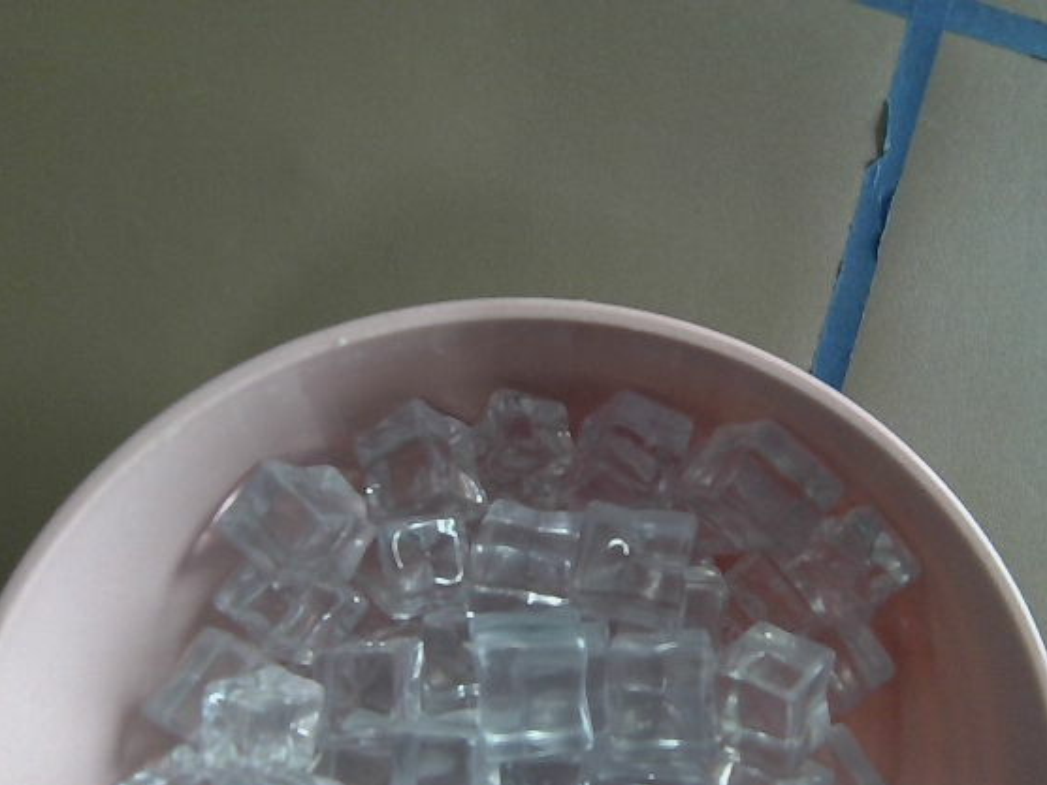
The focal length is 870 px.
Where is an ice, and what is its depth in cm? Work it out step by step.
Location: (262, 714)
Opposite edges: (203, 712), (319, 719)
Span in the image = sqrt((319 - 203)^2 + (719 - 712)^2) = 116 px
Physical span ≈ 2.4 cm
Distance from the camera = focal length * physical span / span in the image = 870 * 2.4 / 116 = 18.0 cm
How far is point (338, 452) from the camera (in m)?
0.192
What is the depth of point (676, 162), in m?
0.244
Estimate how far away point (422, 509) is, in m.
0.197
